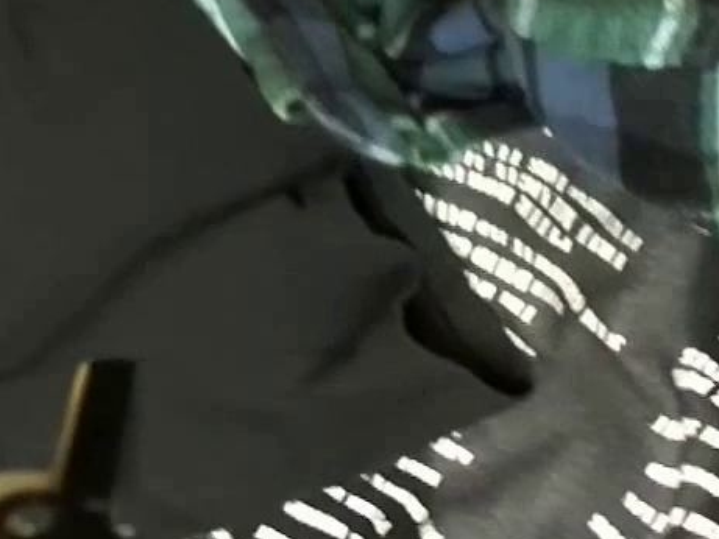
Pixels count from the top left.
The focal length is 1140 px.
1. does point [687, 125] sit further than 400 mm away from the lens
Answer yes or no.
No.
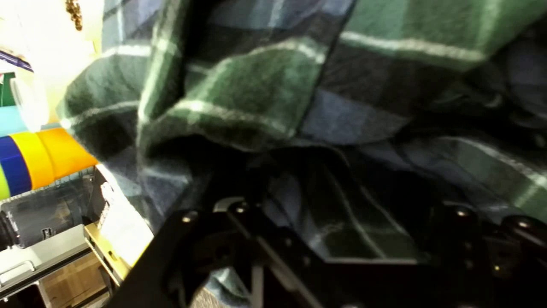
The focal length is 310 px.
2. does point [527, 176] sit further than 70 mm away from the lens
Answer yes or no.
Yes.
